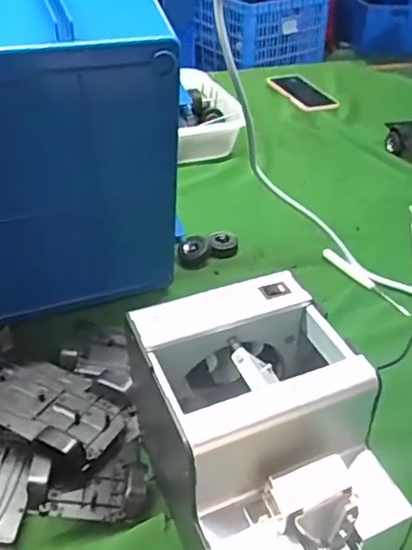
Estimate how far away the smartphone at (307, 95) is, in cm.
111.8
